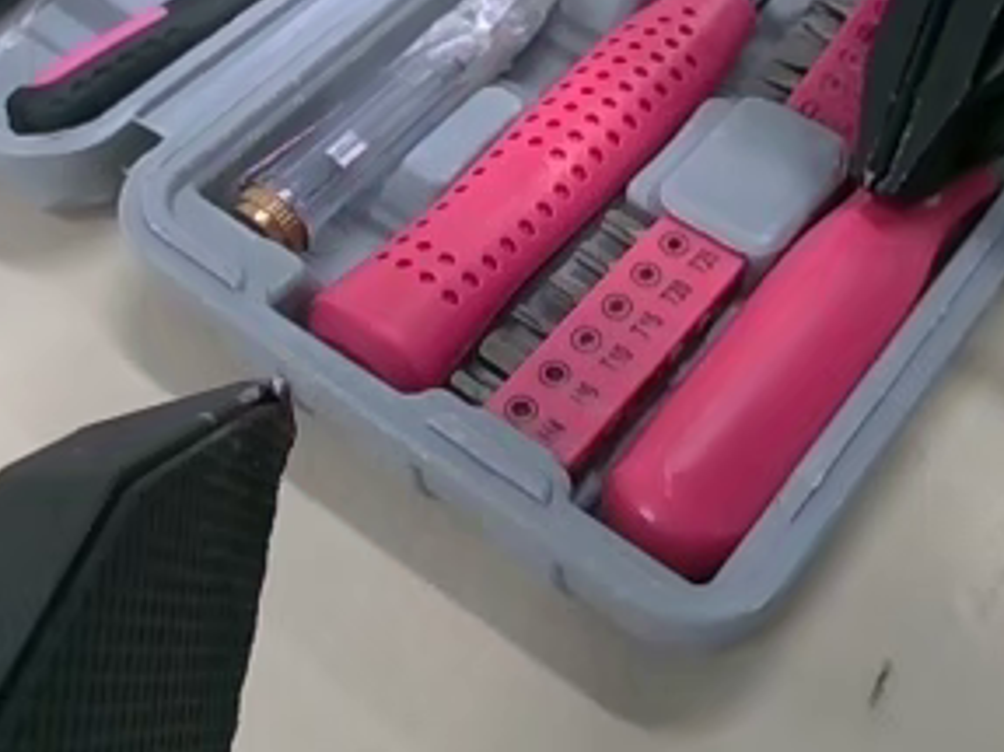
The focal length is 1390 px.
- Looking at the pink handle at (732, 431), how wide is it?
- Around 2.0 cm.
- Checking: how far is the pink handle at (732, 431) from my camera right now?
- Around 19.3 cm.
